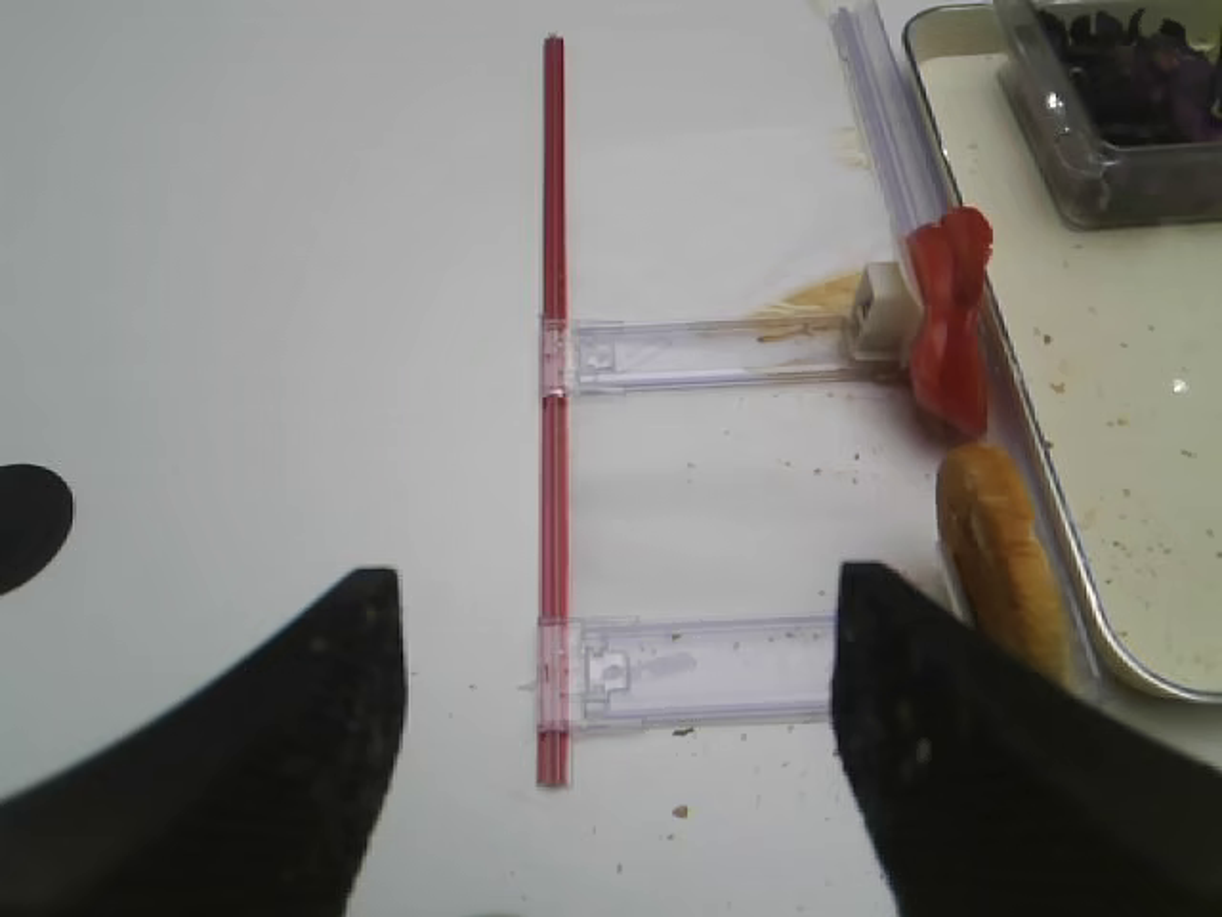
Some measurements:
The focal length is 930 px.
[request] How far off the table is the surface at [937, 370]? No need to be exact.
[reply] Approx. 4 cm.
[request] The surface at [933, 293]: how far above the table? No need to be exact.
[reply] Approx. 5 cm.
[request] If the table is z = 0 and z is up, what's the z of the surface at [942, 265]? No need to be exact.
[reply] Approx. 5 cm.
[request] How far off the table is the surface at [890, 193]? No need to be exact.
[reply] Approx. 0 cm.
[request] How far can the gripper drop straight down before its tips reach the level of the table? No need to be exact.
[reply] Approx. 21 cm.
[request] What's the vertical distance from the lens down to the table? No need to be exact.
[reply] Approx. 33 cm.
